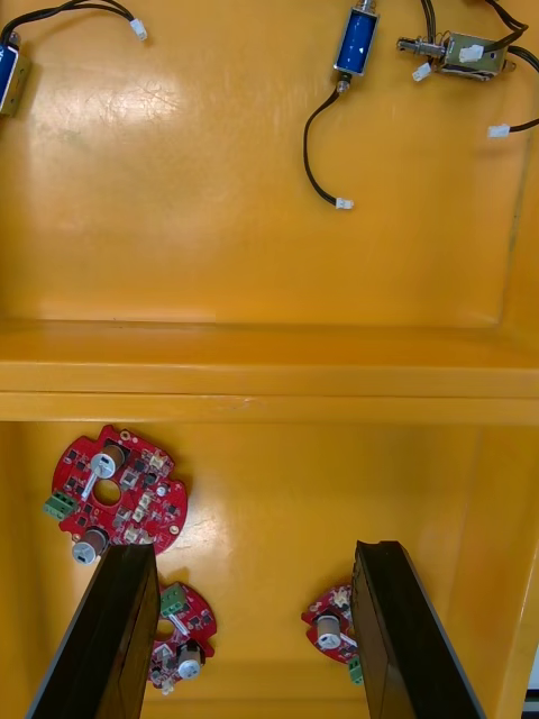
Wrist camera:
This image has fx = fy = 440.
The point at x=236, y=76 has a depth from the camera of 23 cm.
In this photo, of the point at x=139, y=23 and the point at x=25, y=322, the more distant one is the point at x=25, y=322.
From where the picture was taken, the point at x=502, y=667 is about 26 cm away.
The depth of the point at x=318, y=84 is 23 cm.
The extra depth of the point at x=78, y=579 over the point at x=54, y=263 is 6 cm.
